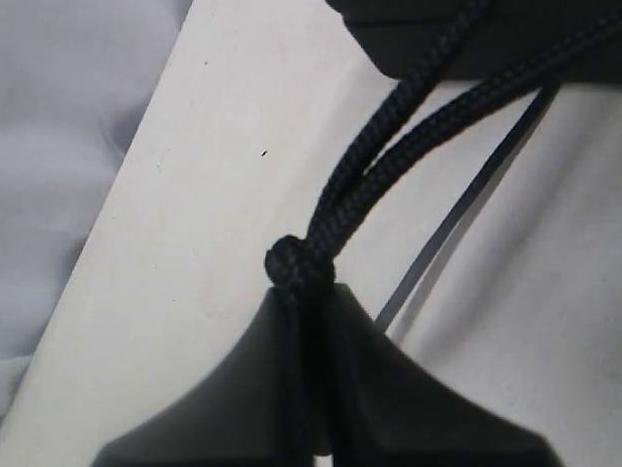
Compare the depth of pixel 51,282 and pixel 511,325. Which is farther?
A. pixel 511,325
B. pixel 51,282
B. pixel 51,282
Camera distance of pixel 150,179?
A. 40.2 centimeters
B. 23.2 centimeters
A. 40.2 centimeters
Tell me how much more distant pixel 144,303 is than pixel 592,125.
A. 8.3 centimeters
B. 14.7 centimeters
B. 14.7 centimeters
